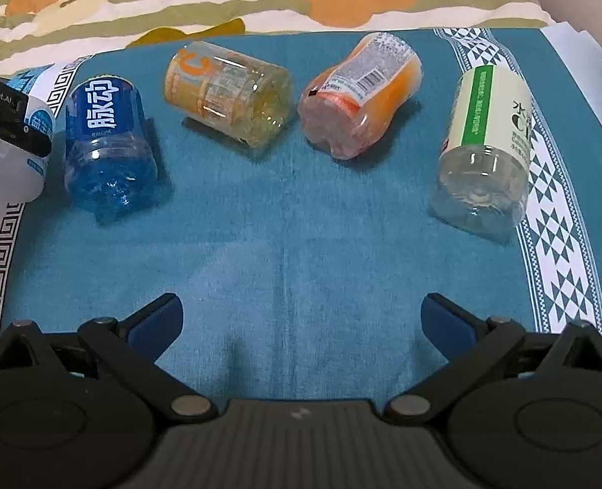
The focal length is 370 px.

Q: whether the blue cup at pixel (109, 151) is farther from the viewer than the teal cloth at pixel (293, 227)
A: No
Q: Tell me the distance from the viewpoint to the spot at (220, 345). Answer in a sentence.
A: From the lens, the spot at (220, 345) is about 214 mm away.
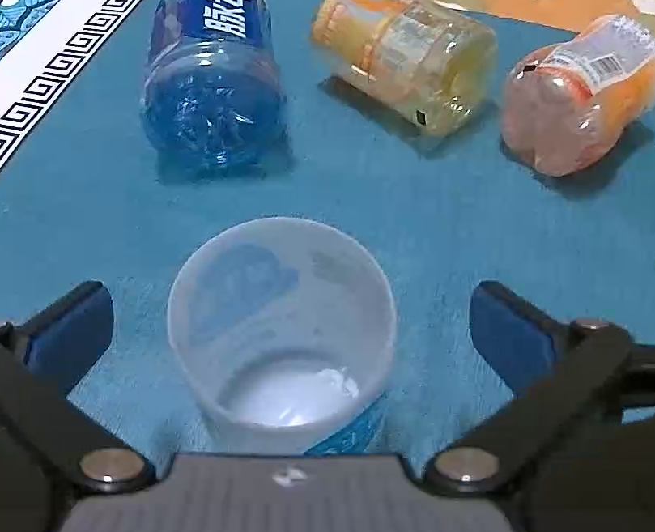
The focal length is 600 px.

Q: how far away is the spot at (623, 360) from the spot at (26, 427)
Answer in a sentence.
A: As the crow flies, the spot at (26, 427) to the spot at (623, 360) is 81 mm.
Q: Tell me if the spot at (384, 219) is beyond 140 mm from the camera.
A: Yes
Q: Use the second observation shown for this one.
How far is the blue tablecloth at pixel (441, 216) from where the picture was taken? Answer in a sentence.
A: The blue tablecloth at pixel (441, 216) has a depth from the camera of 265 mm.
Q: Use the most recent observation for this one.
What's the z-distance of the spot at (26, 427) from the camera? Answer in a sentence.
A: The range from the camera to the spot at (26, 427) is 64 mm.
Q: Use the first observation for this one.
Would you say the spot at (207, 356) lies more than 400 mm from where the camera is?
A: No
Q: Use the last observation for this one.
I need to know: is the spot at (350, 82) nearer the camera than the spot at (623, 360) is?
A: No
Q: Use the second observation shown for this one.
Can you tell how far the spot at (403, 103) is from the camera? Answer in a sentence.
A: The spot at (403, 103) has a depth from the camera of 272 mm.
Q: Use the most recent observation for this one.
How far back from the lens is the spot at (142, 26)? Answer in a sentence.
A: The spot at (142, 26) appears at a camera distance of 349 mm.
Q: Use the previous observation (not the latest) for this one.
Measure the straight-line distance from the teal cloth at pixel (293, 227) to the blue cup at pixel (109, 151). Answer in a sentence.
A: Taking depth into account, the teal cloth at pixel (293, 227) and the blue cup at pixel (109, 151) are 126 mm apart.
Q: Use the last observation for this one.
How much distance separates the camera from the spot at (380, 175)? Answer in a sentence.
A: The distance between the lens and the spot at (380, 175) is 278 mm.
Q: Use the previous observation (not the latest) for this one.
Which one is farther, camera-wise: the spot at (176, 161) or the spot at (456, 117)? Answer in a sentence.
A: Given the spot at (176, 161) and the spot at (456, 117), the farther one from the lens is the spot at (176, 161).
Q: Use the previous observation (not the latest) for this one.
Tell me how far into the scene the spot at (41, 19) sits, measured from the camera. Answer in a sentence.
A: The z-distance from the camera to the spot at (41, 19) is 666 mm.
